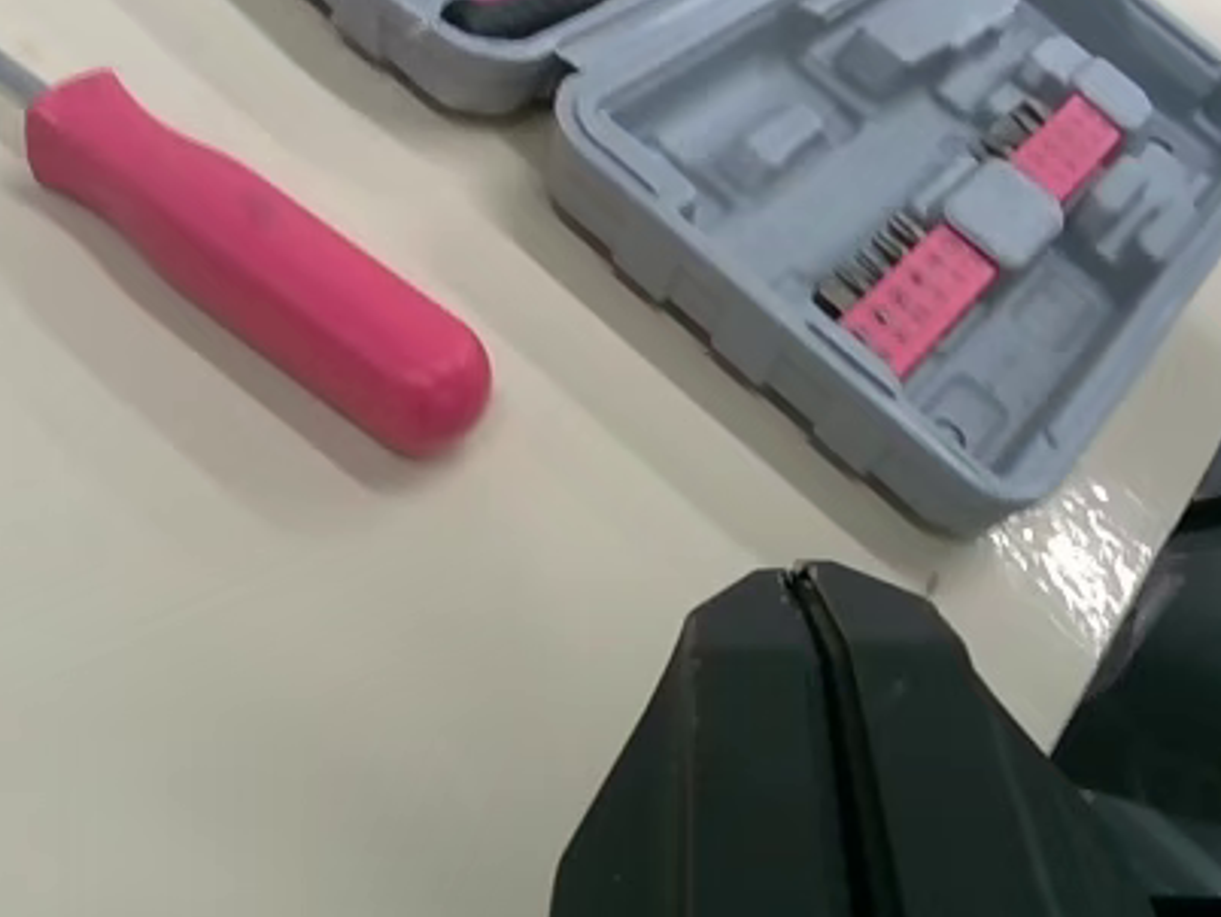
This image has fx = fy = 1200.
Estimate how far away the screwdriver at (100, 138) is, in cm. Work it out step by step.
Real size ≈ 1.9 cm
Opposite edges: (61, 193), (130, 97)
Size in the image = √((130 − 61)² + (193 − 97)²) = 118 px
Distance from the camera = focal length × real size ÷ size in the image = 1200 × 1.9 ÷ 118 = 19.3 cm
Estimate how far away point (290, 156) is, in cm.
21.6
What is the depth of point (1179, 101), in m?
0.33
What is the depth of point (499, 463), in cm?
20.2
